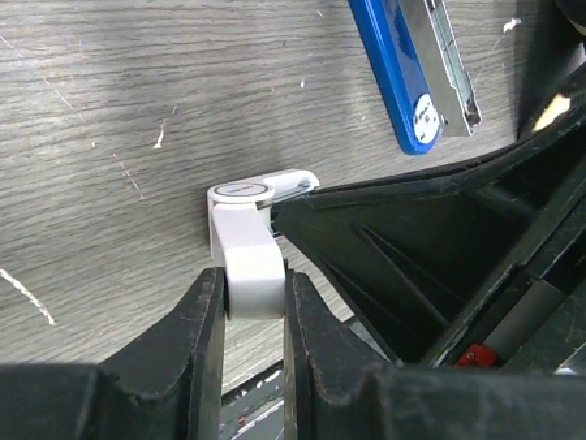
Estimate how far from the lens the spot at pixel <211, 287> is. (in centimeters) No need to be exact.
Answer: That's 13 centimeters.
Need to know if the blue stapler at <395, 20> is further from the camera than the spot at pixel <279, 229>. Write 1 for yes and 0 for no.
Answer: 1
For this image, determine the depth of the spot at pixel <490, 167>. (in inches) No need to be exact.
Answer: The spot at pixel <490, 167> sits about 6 inches away.
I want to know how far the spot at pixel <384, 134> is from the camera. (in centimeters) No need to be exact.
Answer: It's roughly 28 centimeters from the lens.
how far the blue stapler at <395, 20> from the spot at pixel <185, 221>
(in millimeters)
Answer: Approximately 145 millimeters.
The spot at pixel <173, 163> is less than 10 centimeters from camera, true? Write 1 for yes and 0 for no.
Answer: 0
